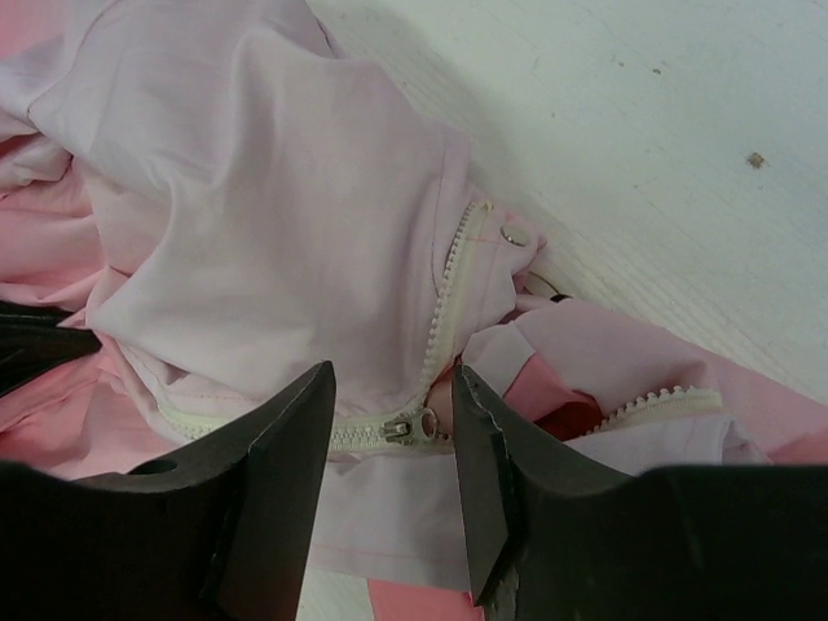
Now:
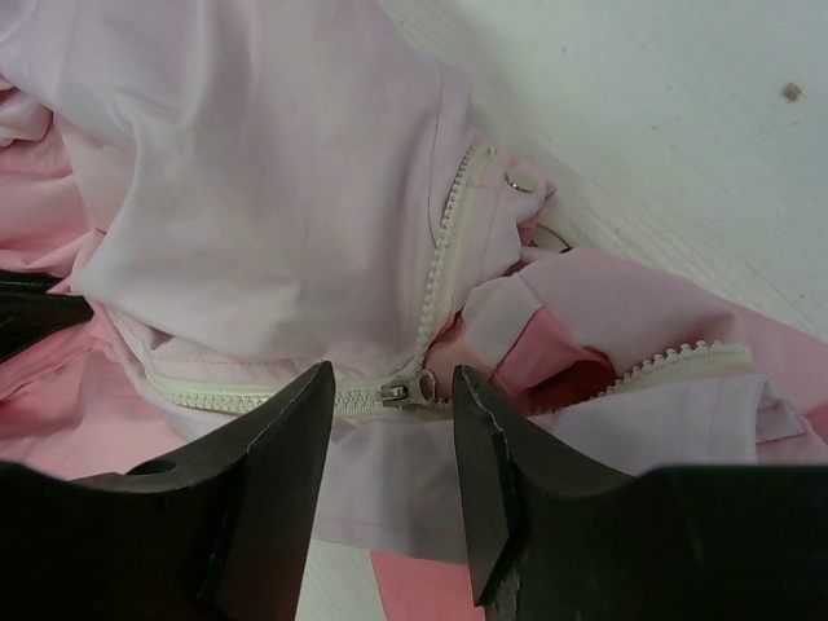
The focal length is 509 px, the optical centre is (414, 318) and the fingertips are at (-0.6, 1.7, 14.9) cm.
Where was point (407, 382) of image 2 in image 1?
[410, 419]
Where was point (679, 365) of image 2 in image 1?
[659, 407]
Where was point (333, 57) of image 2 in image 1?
[347, 123]
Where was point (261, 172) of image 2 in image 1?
[279, 224]
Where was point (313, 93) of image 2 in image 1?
[329, 155]
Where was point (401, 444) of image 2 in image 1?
[403, 477]
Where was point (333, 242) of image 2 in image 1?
[343, 288]
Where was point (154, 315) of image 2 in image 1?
[172, 352]
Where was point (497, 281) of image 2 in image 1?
[494, 328]
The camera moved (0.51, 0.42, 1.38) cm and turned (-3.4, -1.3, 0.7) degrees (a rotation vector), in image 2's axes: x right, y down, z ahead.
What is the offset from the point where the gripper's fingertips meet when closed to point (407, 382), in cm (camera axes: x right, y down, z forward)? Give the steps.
Match in image 1: (410, 419)
Lens distortion: small
Without the rotation = (410, 419) rotated by (3.4, 1.3, -0.7) degrees = (423, 388)
Shift in x = 423 - 407 = 16 px
Pixels from centre = 423 - 414 = 9 px
Depth = (focal length × move right - pixels from centre × move ahead) / shift = (509 × 0.51 - 9 × 1.38) / 16 = (259.59 - 12.42) / 16 = 247.17 / 16 = 15.4 cm
Right of the camera = (x - centre x) × depth / focal length = (407 - 414) × 15.4 / 509 = -0.2 cm
Down from the camera = (y - centre y) × depth / focal length = (382 - 318) × 15.4 / 509 = 1.9 cm
Offset = (right, down, depth) - fingertips = (-0.2, 1.9, 15.4) - (-0.6, 1.7, 14.9) = (0.4, 0.2, 0.5) cm
Between the fingers? yes
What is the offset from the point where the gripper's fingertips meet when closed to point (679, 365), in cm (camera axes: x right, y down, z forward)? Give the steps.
Match in image 1: (659, 407)
Lens distortion: small
Without the rotation = (659, 407) rotated by (3.4, 1.3, -0.7) degrees = (672, 374)
Shift in y = 374 - 365 = 9 px, too small to triangulate
Estimated depth ≈ 13.0 cm
Right of the camera = (x - centre x) × depth / focal length = (679 - 414) × 13.0 / 509 = 6.8 cm
Down from the camera = (y - centre y) × depth / focal length = (365 - 318) × 13.0 / 509 = 1.2 cm
Offset = (right, down, depth) - fingertips = (6.8, 1.2, 13.0) - (-0.6, 1.7, 14.9) = (7.4, -0.5, -1.9) cm
Between the fingers? no
